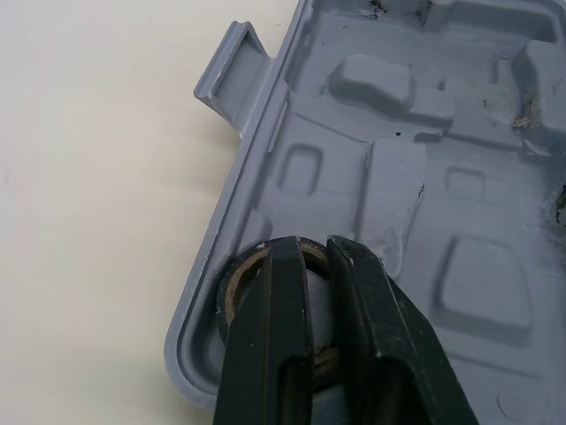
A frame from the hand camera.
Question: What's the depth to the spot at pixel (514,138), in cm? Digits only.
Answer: 13.6

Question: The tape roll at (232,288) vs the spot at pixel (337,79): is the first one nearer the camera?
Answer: yes

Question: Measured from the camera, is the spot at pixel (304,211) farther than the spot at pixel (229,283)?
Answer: yes

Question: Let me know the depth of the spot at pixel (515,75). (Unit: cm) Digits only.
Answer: 15.0

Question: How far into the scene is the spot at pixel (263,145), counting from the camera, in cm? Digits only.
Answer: 12.0

